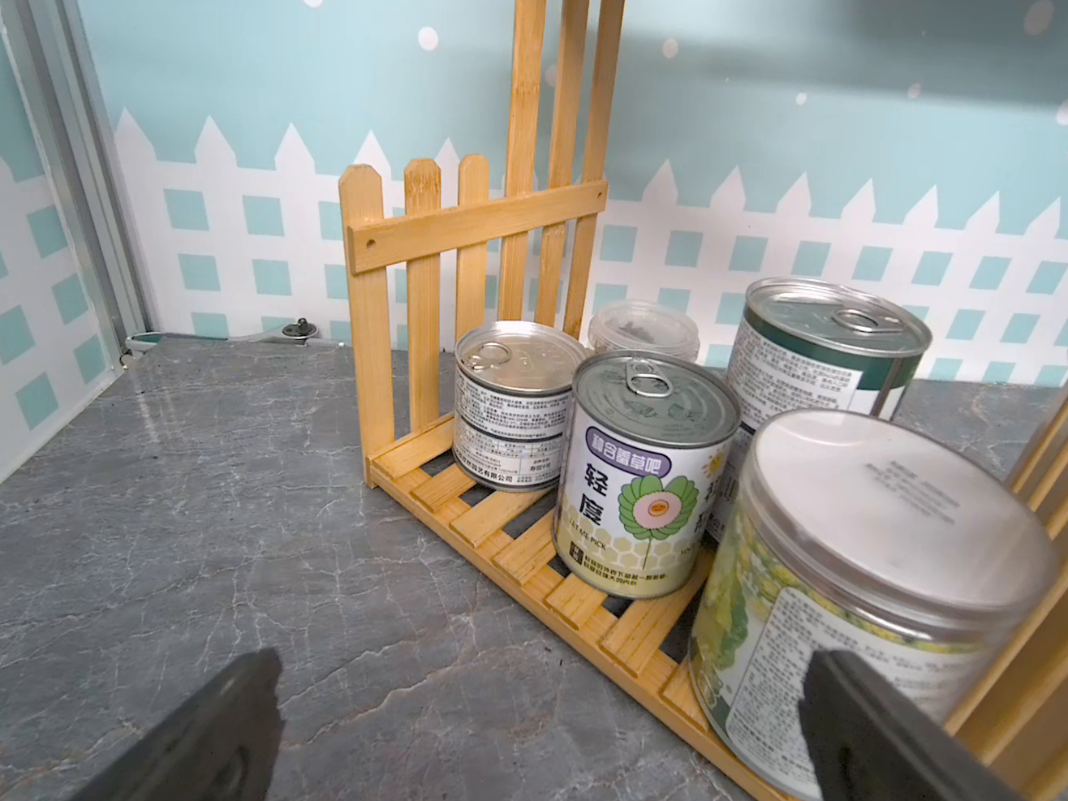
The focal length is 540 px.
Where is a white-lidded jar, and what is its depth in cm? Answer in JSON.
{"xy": [881, 553], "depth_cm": 14.8}
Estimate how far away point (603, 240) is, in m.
0.477
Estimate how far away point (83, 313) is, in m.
0.433
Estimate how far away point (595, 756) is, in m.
0.212
